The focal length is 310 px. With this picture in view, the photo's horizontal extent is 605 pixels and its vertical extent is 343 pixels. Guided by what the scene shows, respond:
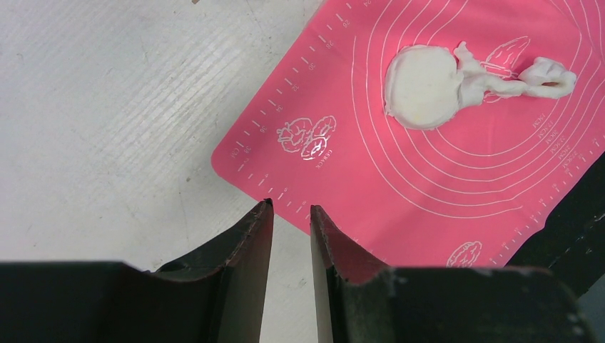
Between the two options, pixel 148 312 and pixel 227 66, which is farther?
pixel 227 66

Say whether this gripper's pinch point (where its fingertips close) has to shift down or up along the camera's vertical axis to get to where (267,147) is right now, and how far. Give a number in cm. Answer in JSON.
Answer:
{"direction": "up", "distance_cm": 3.8}

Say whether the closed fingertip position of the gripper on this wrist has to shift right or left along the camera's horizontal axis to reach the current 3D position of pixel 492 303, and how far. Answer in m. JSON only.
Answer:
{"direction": "right", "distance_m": 0.024}

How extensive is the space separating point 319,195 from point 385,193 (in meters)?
0.058

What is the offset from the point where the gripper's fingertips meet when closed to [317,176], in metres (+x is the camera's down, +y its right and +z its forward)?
(-0.016, 0.018, 0.097)

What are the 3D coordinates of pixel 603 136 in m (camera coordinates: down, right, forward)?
(-0.038, 0.296, 0.299)

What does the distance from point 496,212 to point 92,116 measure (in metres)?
0.347

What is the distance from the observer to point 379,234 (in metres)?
0.273

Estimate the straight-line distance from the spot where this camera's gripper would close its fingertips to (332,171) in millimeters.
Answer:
105

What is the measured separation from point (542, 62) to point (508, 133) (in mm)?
61

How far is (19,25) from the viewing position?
183 mm

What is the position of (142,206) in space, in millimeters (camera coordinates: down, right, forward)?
(22, -115, 224)

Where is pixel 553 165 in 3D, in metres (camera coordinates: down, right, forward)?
(-0.009, 0.244, 0.295)

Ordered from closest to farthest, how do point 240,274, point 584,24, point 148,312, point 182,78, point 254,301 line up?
point 148,312 → point 240,274 → point 254,301 → point 182,78 → point 584,24

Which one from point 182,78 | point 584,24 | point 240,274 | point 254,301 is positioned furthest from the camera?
point 584,24

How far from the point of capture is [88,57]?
194mm

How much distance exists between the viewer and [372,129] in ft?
0.809

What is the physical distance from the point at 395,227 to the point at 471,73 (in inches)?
5.53

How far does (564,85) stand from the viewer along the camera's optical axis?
247mm

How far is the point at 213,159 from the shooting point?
22.6 cm

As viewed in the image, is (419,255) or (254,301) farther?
(419,255)

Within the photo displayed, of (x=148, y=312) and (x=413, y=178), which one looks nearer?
(x=148, y=312)

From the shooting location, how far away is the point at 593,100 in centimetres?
28.5

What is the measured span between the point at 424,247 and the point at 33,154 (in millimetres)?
314

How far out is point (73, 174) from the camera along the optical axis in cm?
20.9

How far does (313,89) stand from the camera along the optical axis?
22.9 centimetres

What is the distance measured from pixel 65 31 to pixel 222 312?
214 millimetres
